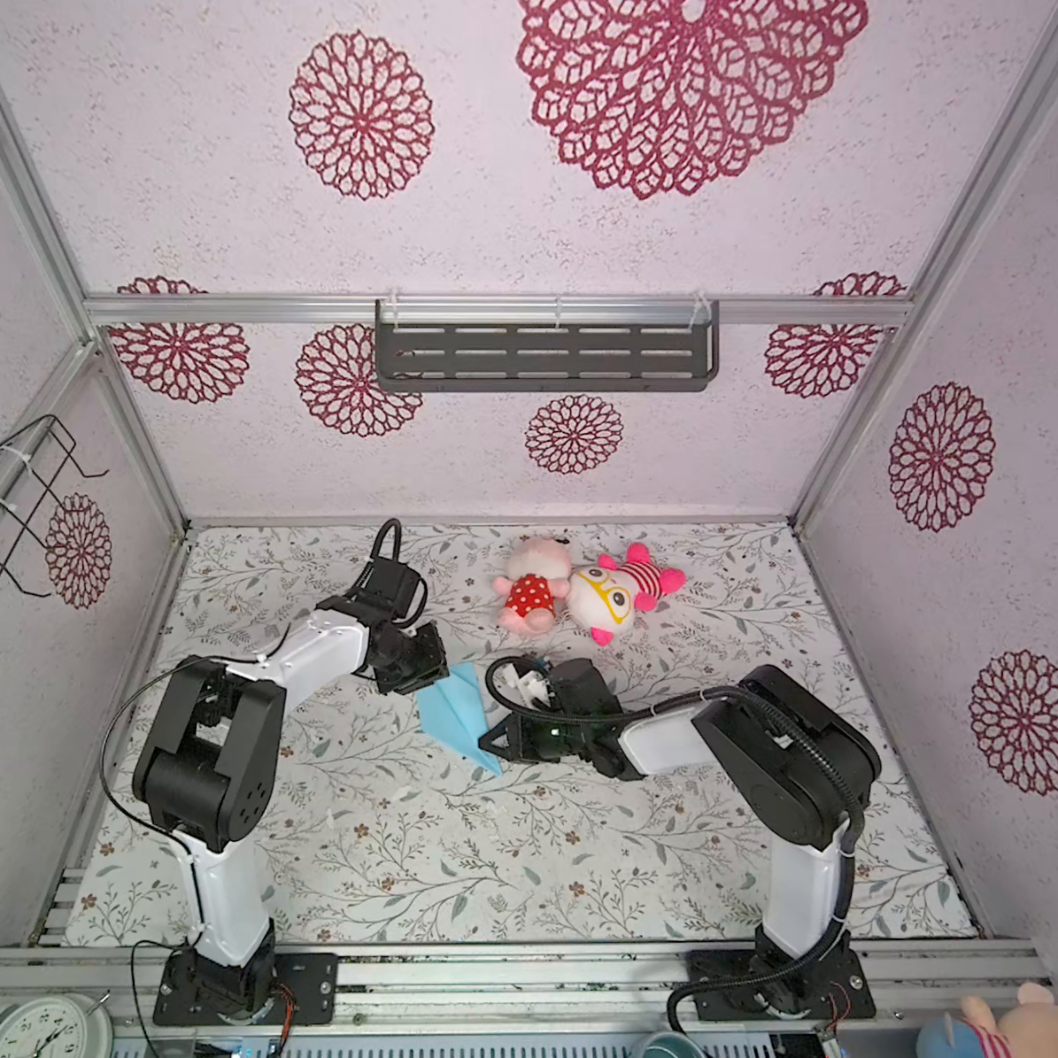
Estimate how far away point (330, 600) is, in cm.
73.7
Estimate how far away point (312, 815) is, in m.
0.89
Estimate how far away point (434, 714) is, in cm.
97.4
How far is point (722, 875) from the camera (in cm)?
84.0
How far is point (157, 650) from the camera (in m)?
1.08
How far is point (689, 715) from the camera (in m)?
0.62
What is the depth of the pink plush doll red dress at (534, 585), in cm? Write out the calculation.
Actual size: about 10.9 cm
Edges: (505, 571), (562, 599)
Size in pixels = sqrt((562 - 505)^2 + (599 - 571)^2) = 64 px
Focal length: about 660 px
Distance from the camera = focal length * actual size / size in pixels = 660 * 10.9 / 64 = 112.4 cm
